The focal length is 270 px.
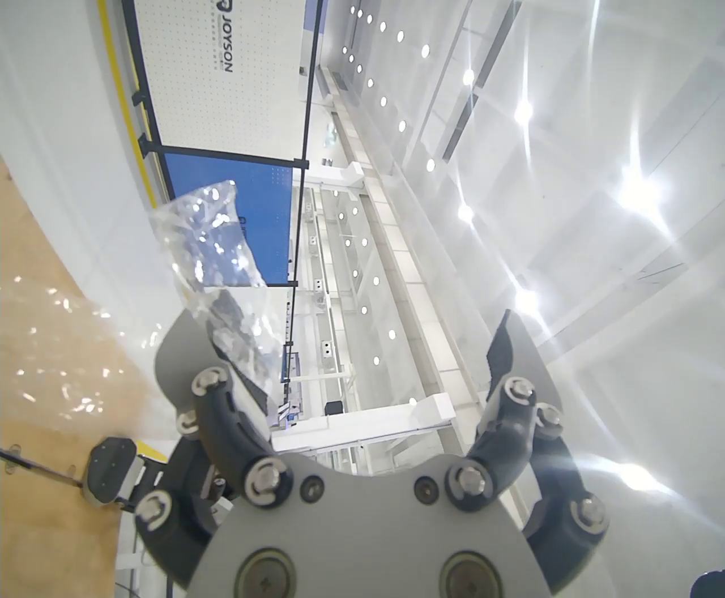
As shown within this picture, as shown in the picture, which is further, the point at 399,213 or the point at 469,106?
the point at 399,213

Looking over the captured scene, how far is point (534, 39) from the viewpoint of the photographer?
5.98m

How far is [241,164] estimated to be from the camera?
206.9 cm

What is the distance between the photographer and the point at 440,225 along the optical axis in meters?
9.72

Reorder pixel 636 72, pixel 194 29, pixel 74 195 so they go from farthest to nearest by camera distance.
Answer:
1. pixel 636 72
2. pixel 194 29
3. pixel 74 195

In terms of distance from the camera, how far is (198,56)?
5.032 ft

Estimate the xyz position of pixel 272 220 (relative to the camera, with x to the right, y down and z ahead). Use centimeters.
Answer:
(-90.9, -73.3, 250.6)

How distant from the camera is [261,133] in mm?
1941

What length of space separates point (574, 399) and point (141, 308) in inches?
309.38

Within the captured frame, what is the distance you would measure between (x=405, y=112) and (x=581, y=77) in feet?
22.27

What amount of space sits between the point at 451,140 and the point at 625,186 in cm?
568.3

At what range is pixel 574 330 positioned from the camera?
6161 mm

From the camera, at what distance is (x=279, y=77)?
1709mm

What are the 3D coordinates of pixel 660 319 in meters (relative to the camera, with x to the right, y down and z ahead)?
(5.192, 0.368, 4.489)

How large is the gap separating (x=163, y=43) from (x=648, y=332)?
7.43m

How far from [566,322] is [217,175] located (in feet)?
24.13

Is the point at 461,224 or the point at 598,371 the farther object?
the point at 461,224

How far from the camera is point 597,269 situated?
5.60 m

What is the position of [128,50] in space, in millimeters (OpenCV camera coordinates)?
(-1513, -1550, 1504)

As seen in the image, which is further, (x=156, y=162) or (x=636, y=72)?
(x=636, y=72)

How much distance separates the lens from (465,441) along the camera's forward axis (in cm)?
723.3

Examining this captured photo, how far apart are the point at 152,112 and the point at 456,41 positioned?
33.626ft

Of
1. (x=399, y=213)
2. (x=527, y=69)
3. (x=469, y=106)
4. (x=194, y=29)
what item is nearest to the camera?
(x=194, y=29)
